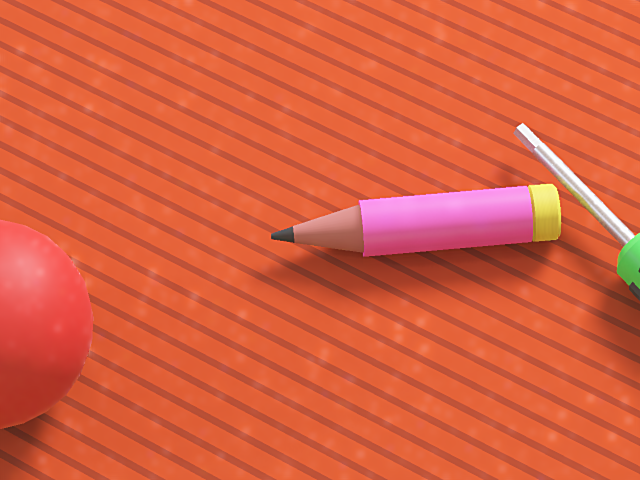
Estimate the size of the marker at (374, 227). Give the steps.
Physical size ≈ 9.1 cm
Endpoints: (271, 236), (560, 211)
Apparent size = √((560 - 271)² + (236 - 211)²) = 290 px
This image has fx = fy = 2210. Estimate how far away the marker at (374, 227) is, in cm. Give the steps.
Distance = focal length · physical size / apparent size = 2210 · 9.1 / 290 = 69.3 cm
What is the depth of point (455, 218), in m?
0.694
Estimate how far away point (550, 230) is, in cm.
69.7
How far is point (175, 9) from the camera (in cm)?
76.1
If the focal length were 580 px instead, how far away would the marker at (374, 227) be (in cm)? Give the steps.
Distance = focal length · physical size / apparent size = 580 · 9.1 / 290 = 18.2 cm
